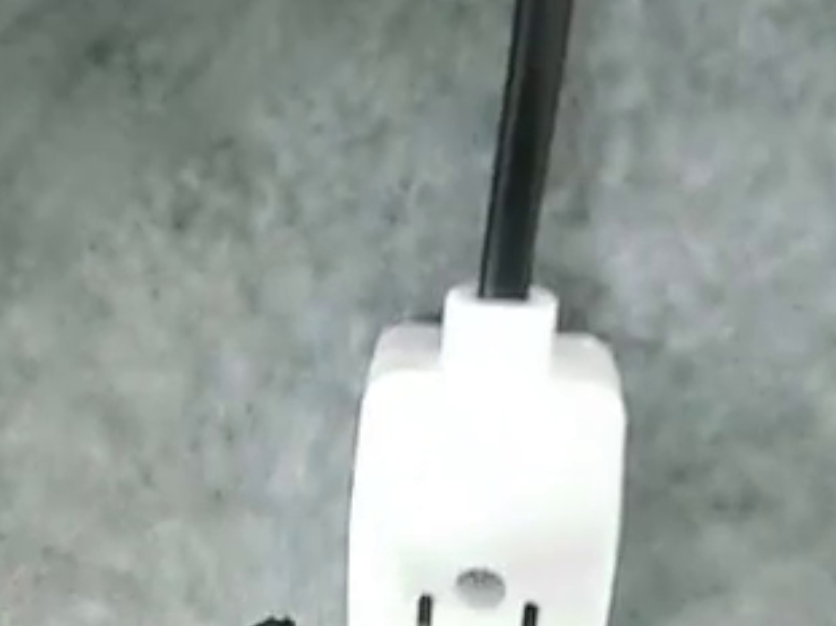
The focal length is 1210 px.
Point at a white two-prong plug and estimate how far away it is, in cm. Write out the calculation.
Pixel: (493, 423)
Opposite edges: (353, 511), (619, 526)
Size in pixels = √((619 - 353)² + (526 - 511)²) = 266 px
True size ≈ 3.0 cm
Depth = focal length · true size / size in pixels = 1210 · 3.0 / 266 = 13.6 cm
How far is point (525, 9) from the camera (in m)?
0.12
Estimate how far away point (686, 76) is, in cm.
12.5
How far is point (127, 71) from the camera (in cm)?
12.8
